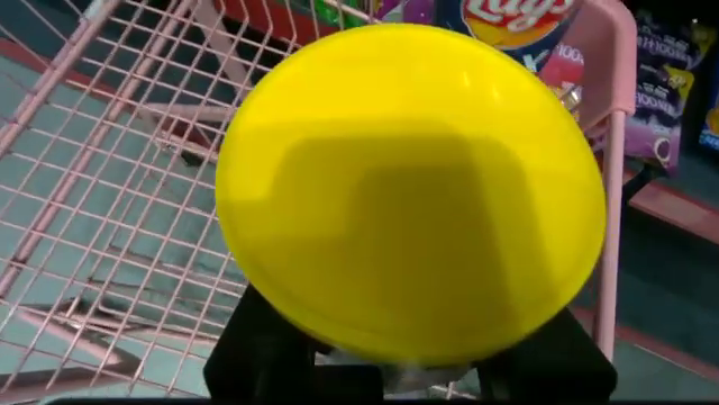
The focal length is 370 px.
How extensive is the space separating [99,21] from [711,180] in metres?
0.718

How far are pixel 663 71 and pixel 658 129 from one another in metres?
0.099

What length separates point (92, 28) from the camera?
0.345m

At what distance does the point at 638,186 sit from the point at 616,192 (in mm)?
361

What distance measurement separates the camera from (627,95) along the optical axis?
195 millimetres

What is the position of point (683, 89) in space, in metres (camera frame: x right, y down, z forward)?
(0.430, -0.163, 0.479)

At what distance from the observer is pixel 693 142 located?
1.545ft

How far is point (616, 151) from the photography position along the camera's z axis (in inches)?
7.42

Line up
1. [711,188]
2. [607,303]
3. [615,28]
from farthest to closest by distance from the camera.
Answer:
[711,188] > [615,28] > [607,303]

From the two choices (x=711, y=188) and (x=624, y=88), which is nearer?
(x=624, y=88)

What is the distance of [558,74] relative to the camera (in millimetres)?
444

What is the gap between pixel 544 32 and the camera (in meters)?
0.161

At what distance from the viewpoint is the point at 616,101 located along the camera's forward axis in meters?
0.194

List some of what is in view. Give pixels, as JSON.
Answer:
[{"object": "yellow lid", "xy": [410, 191]}]

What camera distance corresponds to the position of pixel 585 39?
226 millimetres

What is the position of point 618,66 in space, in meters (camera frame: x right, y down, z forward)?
(0.145, -0.081, 0.202)

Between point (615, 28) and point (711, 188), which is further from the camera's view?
point (711, 188)

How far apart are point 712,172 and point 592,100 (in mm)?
399
